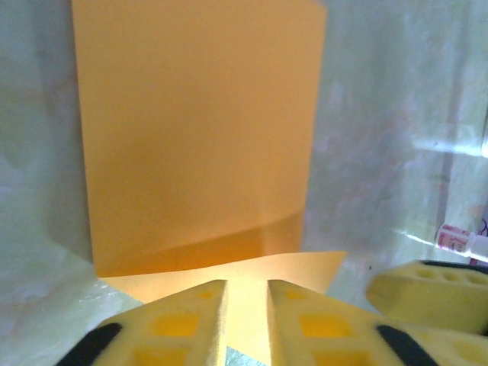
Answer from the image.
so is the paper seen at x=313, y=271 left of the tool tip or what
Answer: no
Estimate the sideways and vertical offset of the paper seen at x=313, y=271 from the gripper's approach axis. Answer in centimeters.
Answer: Right 4.0 cm, then down 6.4 cm.
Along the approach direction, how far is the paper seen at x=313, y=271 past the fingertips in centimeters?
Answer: About 6.6 cm.
